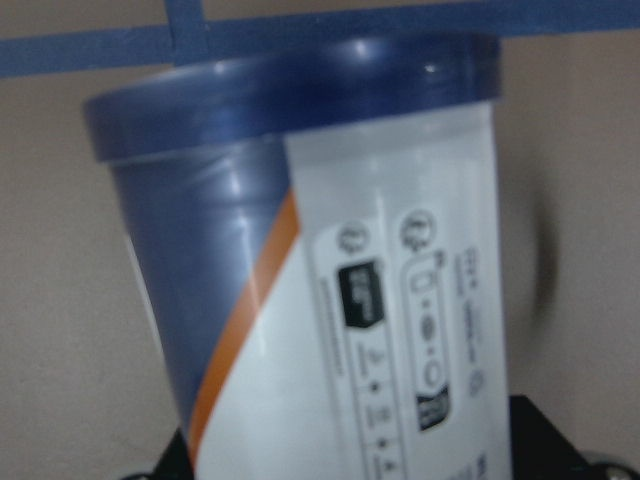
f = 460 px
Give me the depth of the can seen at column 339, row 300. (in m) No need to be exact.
0.07m.
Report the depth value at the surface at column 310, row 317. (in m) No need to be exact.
0.07m.
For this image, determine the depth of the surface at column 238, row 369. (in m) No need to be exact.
0.08m.
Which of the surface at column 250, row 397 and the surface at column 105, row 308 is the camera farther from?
The surface at column 105, row 308.
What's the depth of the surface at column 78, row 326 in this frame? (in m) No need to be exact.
0.15m.
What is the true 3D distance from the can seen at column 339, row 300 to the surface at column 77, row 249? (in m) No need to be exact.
0.11m.
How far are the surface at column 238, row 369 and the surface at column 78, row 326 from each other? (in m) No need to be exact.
0.10m.
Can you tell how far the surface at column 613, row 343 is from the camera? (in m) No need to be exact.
0.15m.
